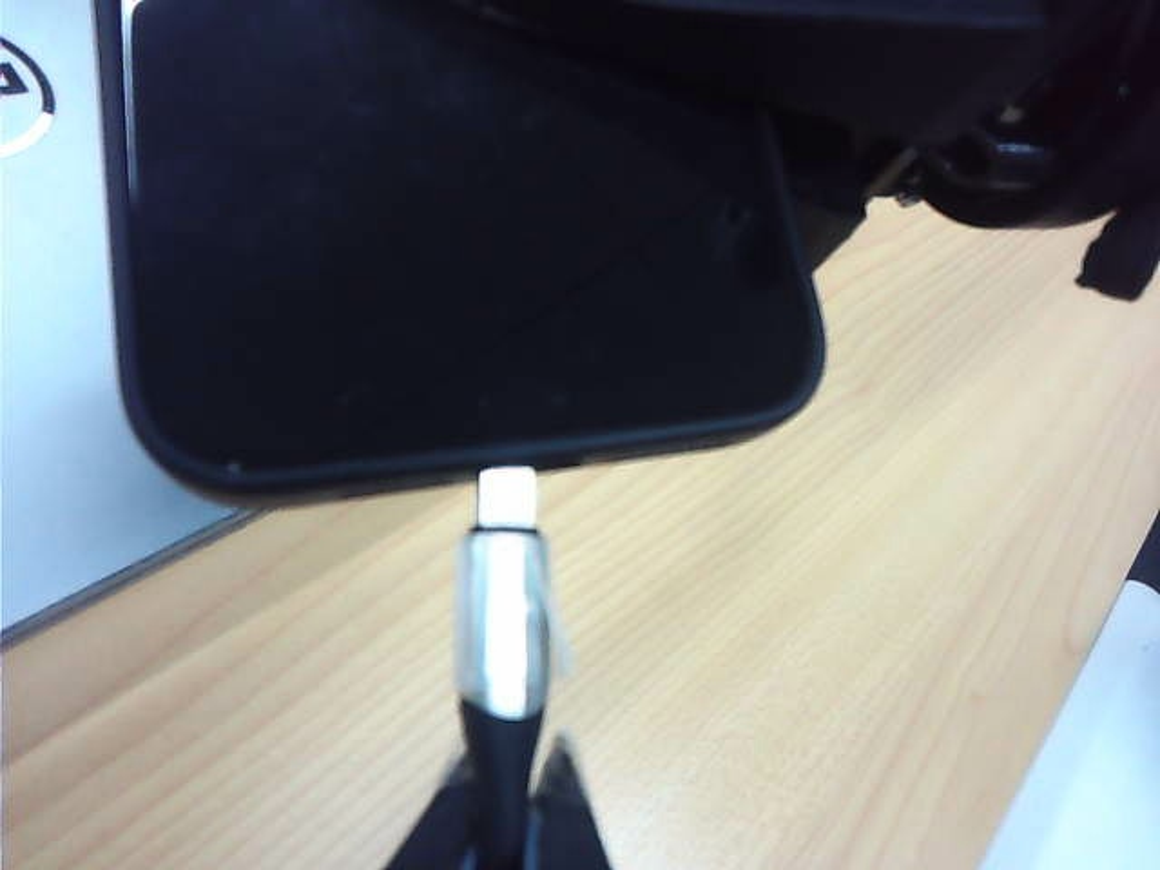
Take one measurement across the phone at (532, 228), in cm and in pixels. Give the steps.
True size ≈ 7.6 cm
Endpoints: (110, 256), (790, 211)
Size in pixels = √((790 - 110)² + (256 - 211)²) = 681 px
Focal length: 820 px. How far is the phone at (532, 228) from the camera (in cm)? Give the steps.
Distance = focal length · true size / size in pixels = 820 · 7.6 / 681 = 9.2 cm
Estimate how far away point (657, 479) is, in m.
0.254
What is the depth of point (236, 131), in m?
0.088
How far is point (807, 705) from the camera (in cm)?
24.4
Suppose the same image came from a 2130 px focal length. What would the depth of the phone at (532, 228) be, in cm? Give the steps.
Distance = focal length · true size / size in pixels = 2130 · 7.6 / 681 = 23.8 cm
